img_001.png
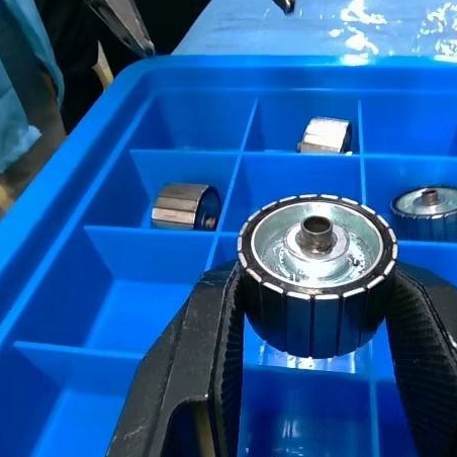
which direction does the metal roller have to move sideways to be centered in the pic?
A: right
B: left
B: left

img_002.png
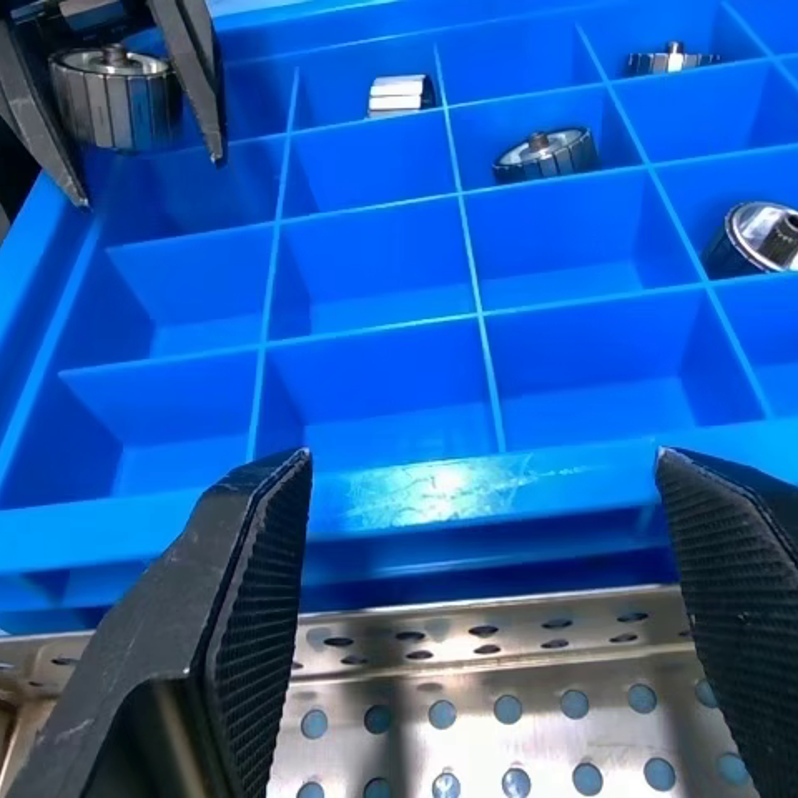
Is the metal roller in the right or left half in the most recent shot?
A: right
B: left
B: left

